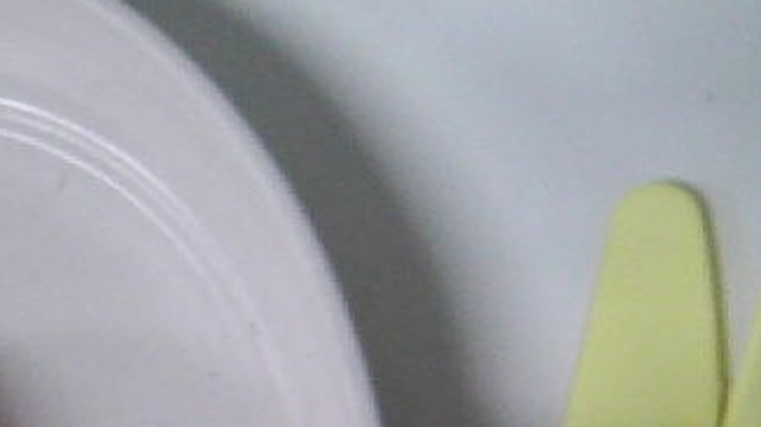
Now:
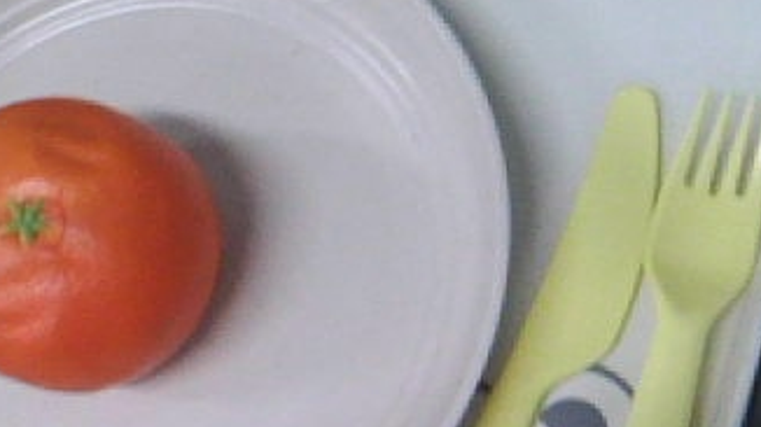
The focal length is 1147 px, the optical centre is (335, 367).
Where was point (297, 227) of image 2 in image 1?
out of view
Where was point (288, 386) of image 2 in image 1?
out of view
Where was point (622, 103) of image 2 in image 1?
[630, 222]
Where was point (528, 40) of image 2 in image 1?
[444, 114]
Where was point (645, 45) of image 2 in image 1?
[666, 95]
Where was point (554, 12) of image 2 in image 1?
[486, 54]
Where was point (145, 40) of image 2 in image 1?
out of view
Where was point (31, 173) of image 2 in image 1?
out of view
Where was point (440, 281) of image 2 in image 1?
out of view
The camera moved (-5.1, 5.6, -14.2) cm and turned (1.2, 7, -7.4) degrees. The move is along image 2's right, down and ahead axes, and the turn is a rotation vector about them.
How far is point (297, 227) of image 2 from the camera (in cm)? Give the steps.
In image 1: out of view, so can't triangulate
Depth ≈ 30.8 cm
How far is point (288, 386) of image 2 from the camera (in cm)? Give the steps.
In image 1: out of view, so can't triangulate
Depth ≈ 29.9 cm
